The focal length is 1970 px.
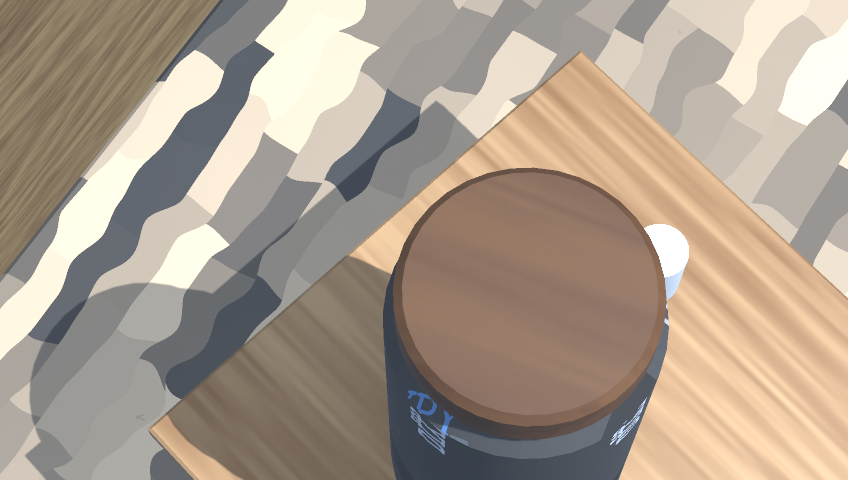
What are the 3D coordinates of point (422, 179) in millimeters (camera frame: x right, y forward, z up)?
(-1, 710, 22)

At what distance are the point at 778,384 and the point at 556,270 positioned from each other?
157 mm

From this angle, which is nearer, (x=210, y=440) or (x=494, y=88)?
(x=210, y=440)

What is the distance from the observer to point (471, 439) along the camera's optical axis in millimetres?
439

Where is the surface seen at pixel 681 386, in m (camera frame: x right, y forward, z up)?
(0.074, 0.568, -0.042)

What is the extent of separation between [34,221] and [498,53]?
899mm

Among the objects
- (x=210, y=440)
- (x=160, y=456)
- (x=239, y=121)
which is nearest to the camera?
(x=210, y=440)

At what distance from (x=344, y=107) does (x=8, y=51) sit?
951 millimetres

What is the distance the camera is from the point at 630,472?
1.835ft

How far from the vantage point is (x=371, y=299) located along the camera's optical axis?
1.895 ft

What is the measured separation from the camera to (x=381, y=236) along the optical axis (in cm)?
58.5

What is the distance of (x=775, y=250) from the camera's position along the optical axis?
0.583 metres

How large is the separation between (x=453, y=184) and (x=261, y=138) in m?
0.144

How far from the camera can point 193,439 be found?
563 mm

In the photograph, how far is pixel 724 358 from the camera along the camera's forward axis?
571mm

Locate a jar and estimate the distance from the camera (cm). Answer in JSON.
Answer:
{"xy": [522, 332], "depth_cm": 42.9}

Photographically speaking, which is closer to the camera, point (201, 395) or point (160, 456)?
point (201, 395)

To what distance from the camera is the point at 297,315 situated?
0.576 m
